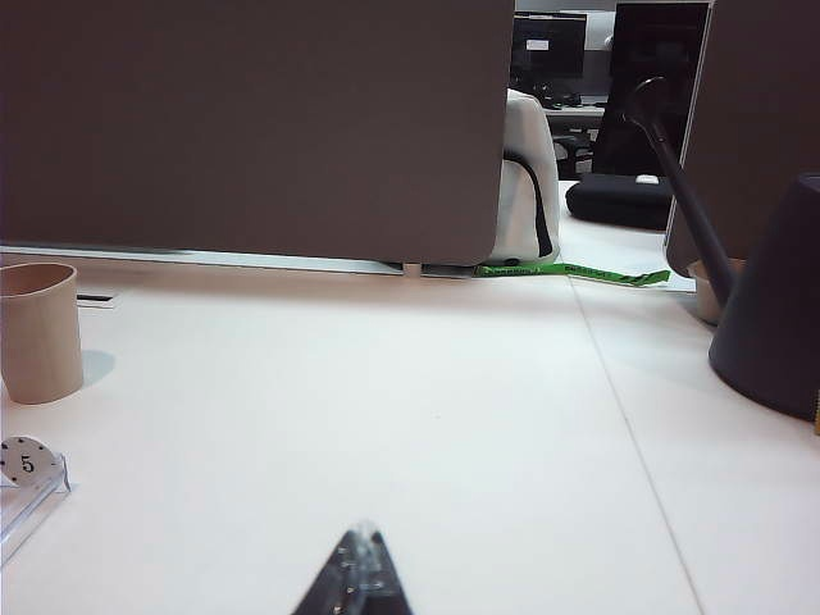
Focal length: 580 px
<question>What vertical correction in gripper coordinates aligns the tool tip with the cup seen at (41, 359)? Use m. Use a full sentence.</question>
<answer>For the arm to point straight at the cup seen at (41, 359), its up/down shift in the end effector's frame is 0.180m down.</answer>
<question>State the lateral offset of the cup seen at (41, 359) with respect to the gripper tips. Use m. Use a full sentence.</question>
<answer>The horizontal offset in the image from the tool tip to the cup seen at (41, 359) is 0.276m left.</answer>
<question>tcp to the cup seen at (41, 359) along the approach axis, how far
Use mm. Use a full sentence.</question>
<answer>Measured along the approach axis, the fingertips are short of the cup seen at (41, 359) by 282mm.</answer>
